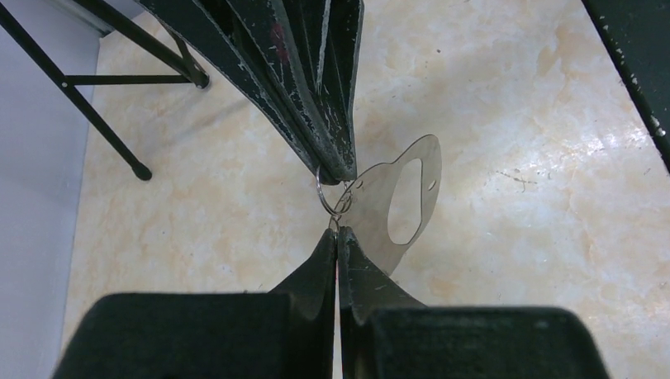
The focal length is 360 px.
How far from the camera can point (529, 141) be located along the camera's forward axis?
0.298 meters

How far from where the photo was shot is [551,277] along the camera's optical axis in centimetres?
26.5

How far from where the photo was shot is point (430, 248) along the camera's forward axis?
31.0 centimetres

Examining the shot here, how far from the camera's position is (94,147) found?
1.953 ft

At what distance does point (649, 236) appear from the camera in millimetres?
246

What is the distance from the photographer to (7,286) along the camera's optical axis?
19.32 inches

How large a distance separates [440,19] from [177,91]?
38.6cm

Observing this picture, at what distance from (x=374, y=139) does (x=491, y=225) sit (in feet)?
0.458

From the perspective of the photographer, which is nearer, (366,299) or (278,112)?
(366,299)

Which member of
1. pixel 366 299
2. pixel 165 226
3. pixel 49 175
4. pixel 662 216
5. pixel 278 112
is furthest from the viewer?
pixel 49 175

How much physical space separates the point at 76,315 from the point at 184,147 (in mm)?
282

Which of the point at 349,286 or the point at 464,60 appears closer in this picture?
the point at 349,286

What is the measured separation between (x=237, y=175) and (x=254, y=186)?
0.104ft

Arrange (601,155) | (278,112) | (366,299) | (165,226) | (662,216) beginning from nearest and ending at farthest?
(366,299) → (278,112) → (662,216) → (601,155) → (165,226)

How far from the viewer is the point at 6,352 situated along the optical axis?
1.543 ft

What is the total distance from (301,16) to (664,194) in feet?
0.930

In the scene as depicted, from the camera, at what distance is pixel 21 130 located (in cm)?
56.0

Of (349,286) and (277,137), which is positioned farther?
(277,137)

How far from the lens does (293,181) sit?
394 mm

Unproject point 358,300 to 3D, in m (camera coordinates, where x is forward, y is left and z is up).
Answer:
(0.078, -0.005, -0.024)

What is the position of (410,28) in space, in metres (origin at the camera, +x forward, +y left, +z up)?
(0.381, -0.081, 0.173)

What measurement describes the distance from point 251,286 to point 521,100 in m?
0.320

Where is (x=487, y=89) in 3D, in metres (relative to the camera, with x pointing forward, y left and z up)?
(0.326, -0.140, 0.092)
